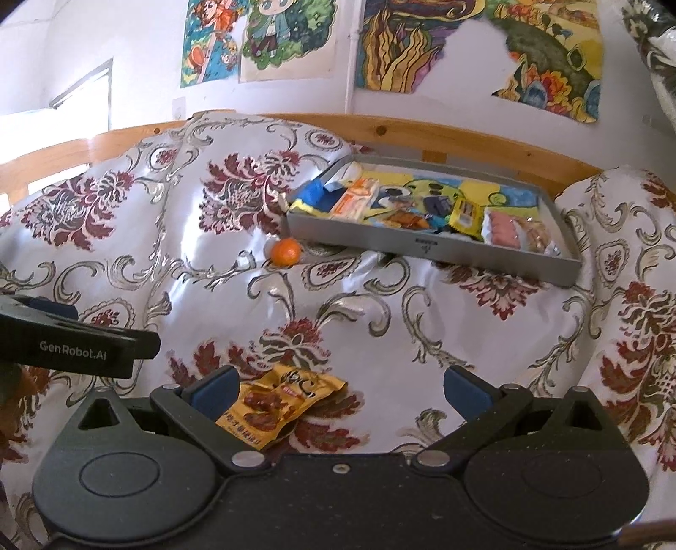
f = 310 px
> Along the viewing direction, how far away is the grey tray at 427,246? Round it. Spell it out.
Thirteen inches.
> The small orange fruit at 286,252 is it farther from camera than the orange-yellow snack packet at 281,406?
Yes.
> Estimate the camera's range to the spot at pixel 526,127. Round it. Spell it out.
Twenty inches.
> What distance is the spot at pixel 488,265 from the camera at? Round it. Spell it out.
Thirteen inches.
> How far is the spot at pixel 281,231 from me, looking through this camera? Round it. Spell it out.
Sixteen inches.
> Which would the camera see as farther away: the spot at pixel 273,372 or the spot at pixel 299,238?
The spot at pixel 299,238.
> What's the distance from my viewpoint to the spot at pixel 340,266? Round it. Spell it out.
Fourteen inches.
